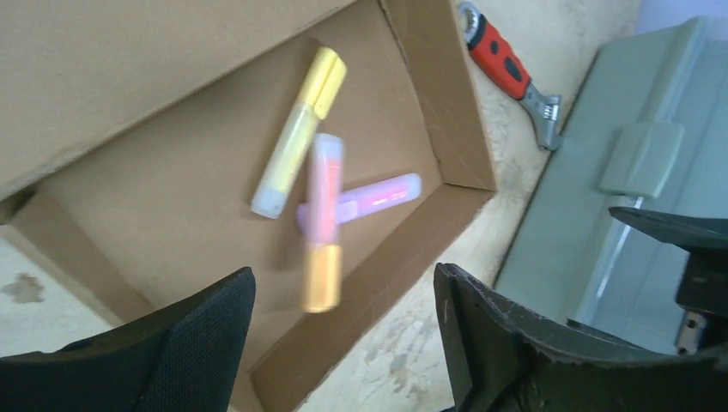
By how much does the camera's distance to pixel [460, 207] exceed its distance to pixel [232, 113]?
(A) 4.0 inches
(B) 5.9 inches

A

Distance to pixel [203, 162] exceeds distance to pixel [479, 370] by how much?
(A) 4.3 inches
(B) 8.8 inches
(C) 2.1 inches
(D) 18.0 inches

A

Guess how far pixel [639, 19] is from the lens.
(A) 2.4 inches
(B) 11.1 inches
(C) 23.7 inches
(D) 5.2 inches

C

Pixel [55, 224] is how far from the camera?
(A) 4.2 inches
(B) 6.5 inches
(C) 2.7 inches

B

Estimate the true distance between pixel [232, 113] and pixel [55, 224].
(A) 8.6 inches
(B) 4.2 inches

B

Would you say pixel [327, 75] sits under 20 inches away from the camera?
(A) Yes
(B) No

A

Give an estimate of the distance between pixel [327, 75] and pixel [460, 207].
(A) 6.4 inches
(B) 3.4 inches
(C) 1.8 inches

A

